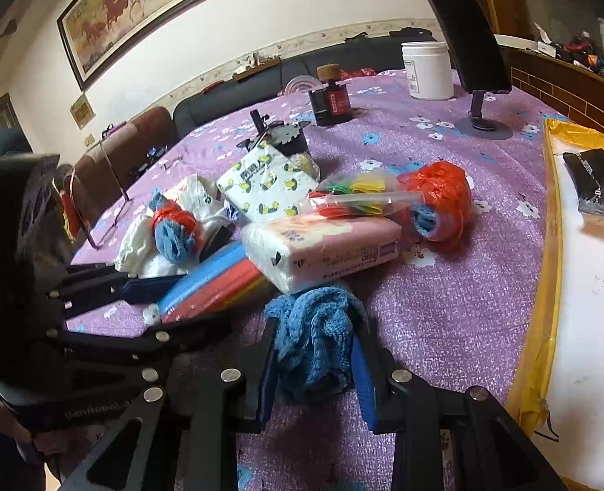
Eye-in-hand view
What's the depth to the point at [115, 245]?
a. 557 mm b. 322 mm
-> b
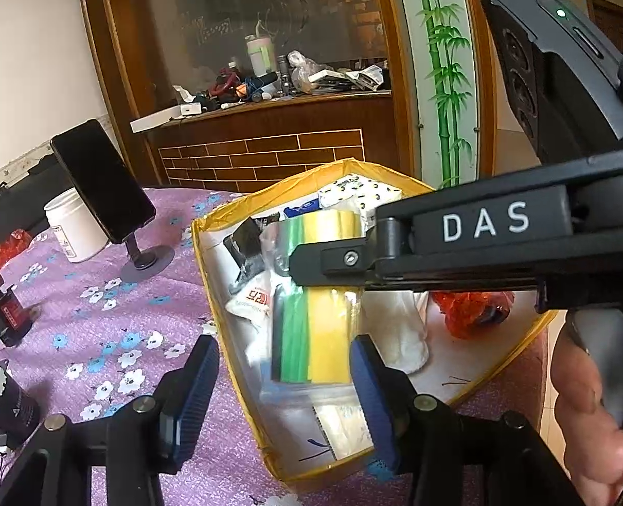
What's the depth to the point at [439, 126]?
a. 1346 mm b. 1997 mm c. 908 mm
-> c
